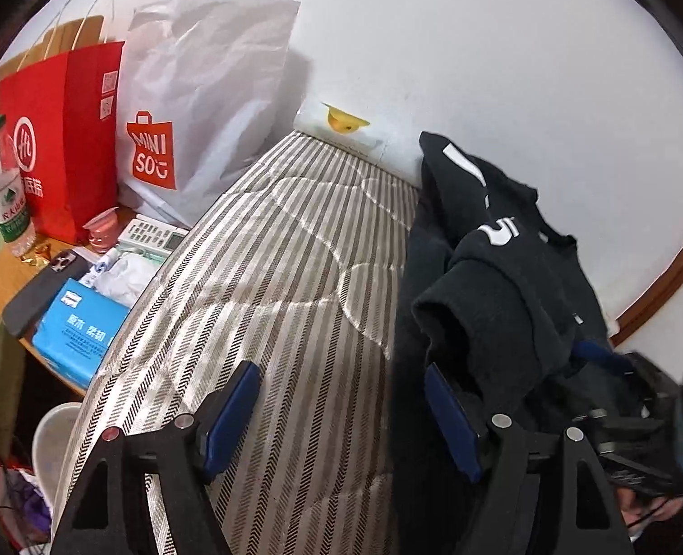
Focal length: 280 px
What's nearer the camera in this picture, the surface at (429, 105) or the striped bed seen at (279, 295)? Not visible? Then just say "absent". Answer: the striped bed seen at (279, 295)
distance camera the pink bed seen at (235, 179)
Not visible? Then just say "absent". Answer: absent
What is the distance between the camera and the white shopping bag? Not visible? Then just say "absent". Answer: 23.7 cm
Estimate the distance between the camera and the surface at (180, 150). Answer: 24.9 cm
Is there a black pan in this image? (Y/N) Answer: N
